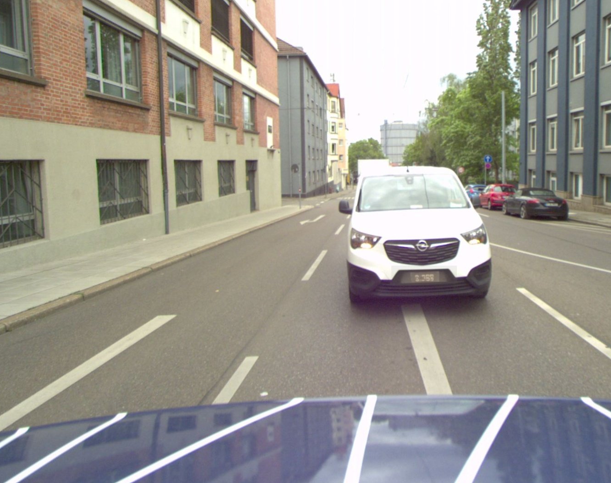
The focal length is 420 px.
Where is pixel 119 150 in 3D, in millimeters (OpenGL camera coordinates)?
(-4622, 2389, -11371)

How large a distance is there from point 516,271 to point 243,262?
5.86 meters

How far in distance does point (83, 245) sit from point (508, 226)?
12929 millimetres

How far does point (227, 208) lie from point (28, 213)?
10.2m

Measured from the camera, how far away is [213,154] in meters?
17.4

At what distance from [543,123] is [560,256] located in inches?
713

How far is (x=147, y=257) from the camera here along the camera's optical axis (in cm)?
1054

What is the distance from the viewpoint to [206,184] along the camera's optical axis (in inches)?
662

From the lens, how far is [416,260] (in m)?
4.53

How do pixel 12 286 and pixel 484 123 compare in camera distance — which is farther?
pixel 484 123

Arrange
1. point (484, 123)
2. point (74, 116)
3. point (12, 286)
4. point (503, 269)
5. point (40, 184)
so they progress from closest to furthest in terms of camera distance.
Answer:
point (503, 269)
point (12, 286)
point (40, 184)
point (74, 116)
point (484, 123)

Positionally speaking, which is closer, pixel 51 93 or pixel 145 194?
pixel 51 93

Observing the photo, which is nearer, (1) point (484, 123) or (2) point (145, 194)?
(2) point (145, 194)

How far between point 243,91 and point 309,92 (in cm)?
2167

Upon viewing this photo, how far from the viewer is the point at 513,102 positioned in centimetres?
3561

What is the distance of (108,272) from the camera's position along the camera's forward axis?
9.05 m

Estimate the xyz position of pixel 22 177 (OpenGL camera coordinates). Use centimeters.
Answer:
(-533, 130, -899)

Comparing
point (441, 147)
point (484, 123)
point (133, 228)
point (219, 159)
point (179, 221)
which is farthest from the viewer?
point (441, 147)

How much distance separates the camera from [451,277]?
4.48 m

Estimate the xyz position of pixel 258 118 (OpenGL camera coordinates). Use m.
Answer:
(-2.49, 7.00, -23.71)

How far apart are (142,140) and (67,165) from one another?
295cm

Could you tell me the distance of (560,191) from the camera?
21.0 meters

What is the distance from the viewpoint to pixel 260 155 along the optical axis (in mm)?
24085
